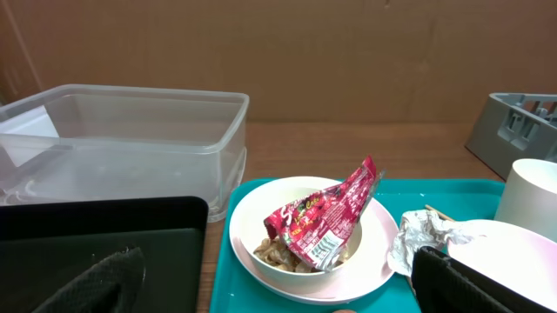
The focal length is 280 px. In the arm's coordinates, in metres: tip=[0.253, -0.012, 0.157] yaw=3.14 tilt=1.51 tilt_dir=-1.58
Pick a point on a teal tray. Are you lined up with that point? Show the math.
Teal tray: at (466, 198)
Spot straight below the gripper: below the picture
Offset right in the picture: about 0.273 m
Offset up in the picture: about 0.250 m
Picture right, in the arm's axes = (cos(yaw), sin(yaw)) = (cos(3.14), sin(3.14)) = (-1.000, 0.002)
Picture up, in the arm's axes = (-sin(yaw), cos(yaw)) = (-0.002, -1.000)
Move = offset right * picture right + offset up * picture up = 0.273 * (-1.000, 0.002) + 0.250 * (-0.002, -1.000) = (-0.274, -0.249) m
New position = tip + move = (0.253, -0.012) + (-0.274, -0.249) = (-0.021, -0.261) m
Distance to move = sqrt((-0.274)^2 + (-0.249)^2) = 0.370 m
Lined up (within 0.02 m)? 0.370 >= 0.02, so no
